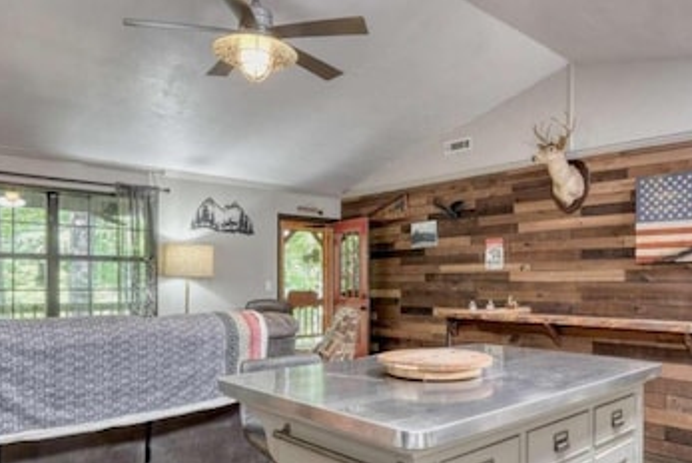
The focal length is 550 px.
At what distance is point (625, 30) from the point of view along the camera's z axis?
11.7 ft

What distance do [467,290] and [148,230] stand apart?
3.44m

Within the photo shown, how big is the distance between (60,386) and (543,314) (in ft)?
11.9

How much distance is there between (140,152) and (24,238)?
52.6 inches

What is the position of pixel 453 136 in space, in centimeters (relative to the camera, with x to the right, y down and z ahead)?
(116, -98, 581)

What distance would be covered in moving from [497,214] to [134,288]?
3823 millimetres

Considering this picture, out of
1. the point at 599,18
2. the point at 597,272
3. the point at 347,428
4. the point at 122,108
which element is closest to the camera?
the point at 347,428

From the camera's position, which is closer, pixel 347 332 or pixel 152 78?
pixel 347 332

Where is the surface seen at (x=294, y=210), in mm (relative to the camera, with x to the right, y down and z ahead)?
(-635, -243, 7366)

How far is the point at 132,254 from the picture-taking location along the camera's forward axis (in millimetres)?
6071

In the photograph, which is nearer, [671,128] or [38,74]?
[671,128]

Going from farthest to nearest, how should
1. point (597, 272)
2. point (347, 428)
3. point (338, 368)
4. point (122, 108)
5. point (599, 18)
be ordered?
point (122, 108) → point (597, 272) → point (599, 18) → point (338, 368) → point (347, 428)

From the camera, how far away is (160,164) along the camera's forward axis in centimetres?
620

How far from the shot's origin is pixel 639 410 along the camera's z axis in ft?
6.57

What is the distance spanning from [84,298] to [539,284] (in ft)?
14.7

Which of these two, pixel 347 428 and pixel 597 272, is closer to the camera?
pixel 347 428

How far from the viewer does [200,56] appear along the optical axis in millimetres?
4505

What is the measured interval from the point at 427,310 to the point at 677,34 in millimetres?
3536

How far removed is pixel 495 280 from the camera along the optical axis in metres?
5.14

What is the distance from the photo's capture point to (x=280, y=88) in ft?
16.5

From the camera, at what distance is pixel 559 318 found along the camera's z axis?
12.8 feet

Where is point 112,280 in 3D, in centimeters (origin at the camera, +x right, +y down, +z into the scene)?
(-238, 54, 600)

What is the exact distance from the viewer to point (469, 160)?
5.60 metres
